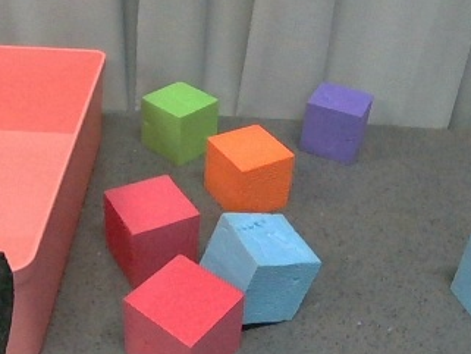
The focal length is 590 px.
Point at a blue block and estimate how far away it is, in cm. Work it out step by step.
Position in the image: (256, 251)
Endpoints: (224, 213), (295, 310)
Span in the image = √((295 − 224)² + (310 − 213)²) = 120 px
Physical span ≈ 9.2 cm
Depth = focal length × physical span ÷ span in the image = 590 × 9.2 ÷ 120 = 45.2 cm
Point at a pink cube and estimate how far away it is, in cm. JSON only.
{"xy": [185, 313], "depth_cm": 38.1}
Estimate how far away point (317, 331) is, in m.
0.45
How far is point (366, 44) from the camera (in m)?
0.68
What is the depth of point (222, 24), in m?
0.68
